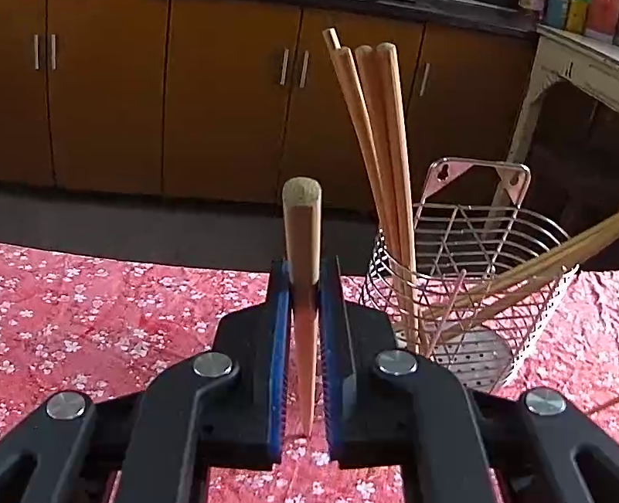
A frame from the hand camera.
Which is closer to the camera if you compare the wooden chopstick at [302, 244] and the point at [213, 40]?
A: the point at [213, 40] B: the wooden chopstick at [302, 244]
B: the wooden chopstick at [302, 244]
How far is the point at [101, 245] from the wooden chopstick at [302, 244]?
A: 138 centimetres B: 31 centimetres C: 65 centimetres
A: 138 centimetres
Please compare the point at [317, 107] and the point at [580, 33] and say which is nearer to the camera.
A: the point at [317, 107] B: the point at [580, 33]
A: the point at [317, 107]
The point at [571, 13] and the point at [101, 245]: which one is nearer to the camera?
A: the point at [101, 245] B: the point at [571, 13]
A: the point at [101, 245]
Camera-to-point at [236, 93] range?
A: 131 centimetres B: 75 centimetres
A: 131 centimetres
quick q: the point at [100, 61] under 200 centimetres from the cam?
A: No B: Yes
B: Yes
